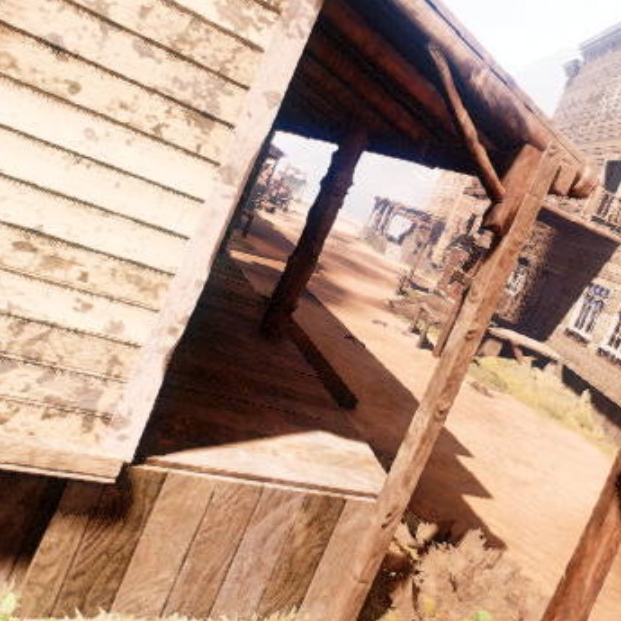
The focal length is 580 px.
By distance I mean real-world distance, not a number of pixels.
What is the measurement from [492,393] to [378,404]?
4.80m

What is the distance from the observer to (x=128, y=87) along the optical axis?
2.84 meters

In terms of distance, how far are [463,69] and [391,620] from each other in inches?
157

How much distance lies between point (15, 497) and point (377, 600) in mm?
2772

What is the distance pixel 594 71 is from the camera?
821 inches

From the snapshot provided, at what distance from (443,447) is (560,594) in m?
5.32

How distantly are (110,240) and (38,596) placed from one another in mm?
2047

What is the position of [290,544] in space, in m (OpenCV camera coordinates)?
(-0.10, 1.50, 4.06)

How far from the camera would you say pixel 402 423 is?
8.89 meters

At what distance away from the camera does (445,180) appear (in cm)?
4481

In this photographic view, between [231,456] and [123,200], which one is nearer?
[123,200]

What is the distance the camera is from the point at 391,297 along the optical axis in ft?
69.1

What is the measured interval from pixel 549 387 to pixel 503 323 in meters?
4.39

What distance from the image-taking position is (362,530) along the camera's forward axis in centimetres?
422

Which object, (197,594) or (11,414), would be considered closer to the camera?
(11,414)

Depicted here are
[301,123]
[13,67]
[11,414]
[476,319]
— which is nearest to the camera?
[13,67]

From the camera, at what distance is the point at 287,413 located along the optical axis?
4.91 metres

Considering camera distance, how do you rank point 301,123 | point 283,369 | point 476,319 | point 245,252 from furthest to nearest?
point 245,252 > point 301,123 > point 283,369 > point 476,319

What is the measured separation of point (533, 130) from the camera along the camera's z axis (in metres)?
3.39

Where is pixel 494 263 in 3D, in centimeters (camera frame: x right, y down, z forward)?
(122, -32, 366)

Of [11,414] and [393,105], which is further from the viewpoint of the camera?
[393,105]

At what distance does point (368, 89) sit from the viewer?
511 centimetres

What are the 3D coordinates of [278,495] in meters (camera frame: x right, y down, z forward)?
(-0.17, 1.15, 3.90)
